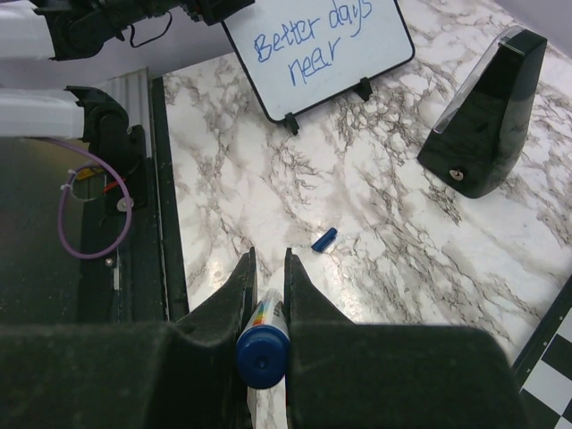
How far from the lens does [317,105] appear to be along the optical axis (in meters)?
0.599

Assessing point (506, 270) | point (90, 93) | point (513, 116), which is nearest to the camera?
point (513, 116)

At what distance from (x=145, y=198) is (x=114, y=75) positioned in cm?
38.7

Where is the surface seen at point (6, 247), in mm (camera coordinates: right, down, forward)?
(-462, 50, 569)

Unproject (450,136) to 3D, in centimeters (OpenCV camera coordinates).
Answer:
(21.0, -10.3, 45.0)

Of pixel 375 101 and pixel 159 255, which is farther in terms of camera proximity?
pixel 375 101

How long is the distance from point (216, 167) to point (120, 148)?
0.503 ft

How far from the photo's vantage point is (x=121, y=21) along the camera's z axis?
439mm

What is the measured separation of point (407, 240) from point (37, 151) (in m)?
0.710

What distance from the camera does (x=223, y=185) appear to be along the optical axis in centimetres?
56.9

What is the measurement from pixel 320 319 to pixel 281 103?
0.544m

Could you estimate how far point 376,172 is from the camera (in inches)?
21.03

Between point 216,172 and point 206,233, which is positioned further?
point 216,172

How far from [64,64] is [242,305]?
2.815ft

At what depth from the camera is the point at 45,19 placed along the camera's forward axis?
1.288 ft

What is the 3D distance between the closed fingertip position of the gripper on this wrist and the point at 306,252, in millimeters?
336

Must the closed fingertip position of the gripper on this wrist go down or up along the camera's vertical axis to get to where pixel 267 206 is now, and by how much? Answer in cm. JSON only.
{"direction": "up", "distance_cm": 3.4}

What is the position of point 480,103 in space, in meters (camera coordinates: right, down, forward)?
(0.216, -0.128, 0.392)

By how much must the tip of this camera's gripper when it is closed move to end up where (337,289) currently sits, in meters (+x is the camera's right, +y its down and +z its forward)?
(0.069, 0.073, 0.299)

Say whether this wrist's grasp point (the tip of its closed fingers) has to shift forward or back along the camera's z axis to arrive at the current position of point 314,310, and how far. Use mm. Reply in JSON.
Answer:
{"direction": "back", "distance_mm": 64}

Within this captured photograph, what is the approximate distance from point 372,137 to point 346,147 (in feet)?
0.154

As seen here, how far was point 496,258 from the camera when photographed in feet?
1.428

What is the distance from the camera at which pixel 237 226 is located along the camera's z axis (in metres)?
0.523

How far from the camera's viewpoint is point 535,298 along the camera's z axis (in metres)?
0.403

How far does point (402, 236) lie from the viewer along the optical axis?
0.471m

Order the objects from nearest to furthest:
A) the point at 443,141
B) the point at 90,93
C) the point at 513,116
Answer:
the point at 513,116 < the point at 443,141 < the point at 90,93

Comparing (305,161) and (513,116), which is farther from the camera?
(305,161)
